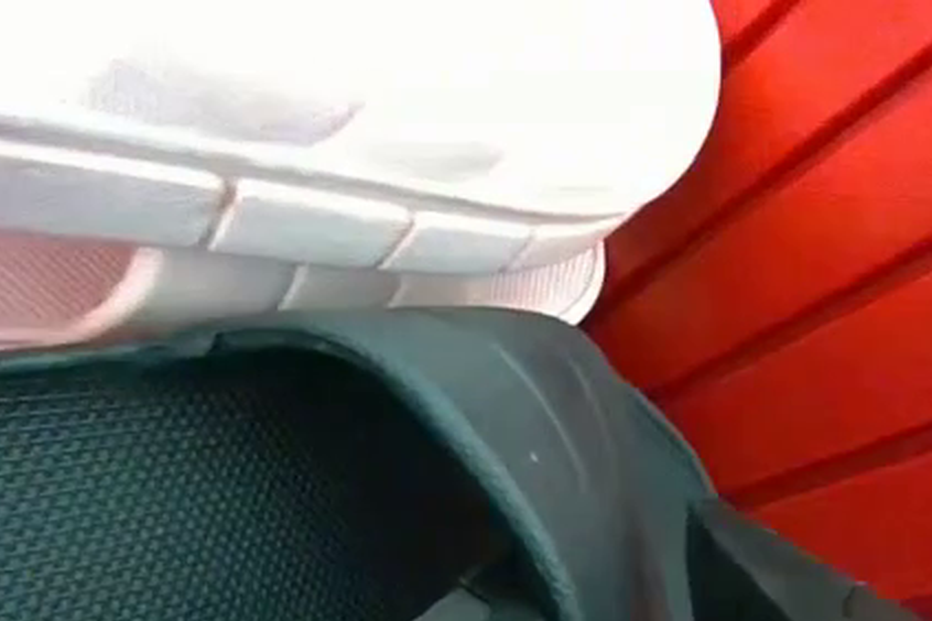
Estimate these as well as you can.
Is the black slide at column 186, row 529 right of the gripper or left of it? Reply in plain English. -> For the black slide at column 186, row 529, it's left.
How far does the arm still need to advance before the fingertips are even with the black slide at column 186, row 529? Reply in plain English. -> Roughly 1.3 centimeters.
